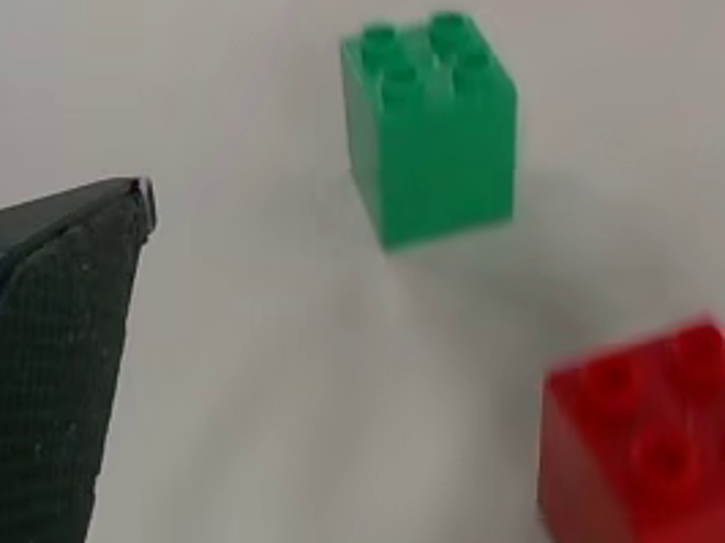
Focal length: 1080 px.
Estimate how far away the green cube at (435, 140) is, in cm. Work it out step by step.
Real size ≈ 4.6 cm
Endpoints: (416, 21), (450, 232)
Size in the image = sqrt((450 - 416)^2 + (232 - 21)^2) = 214 px
Depth = focal length * real size / size in the image = 1080 * 4.6 / 214 = 23.2 cm
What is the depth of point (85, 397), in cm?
8.4
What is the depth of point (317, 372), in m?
0.203
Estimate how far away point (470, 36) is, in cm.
23.0
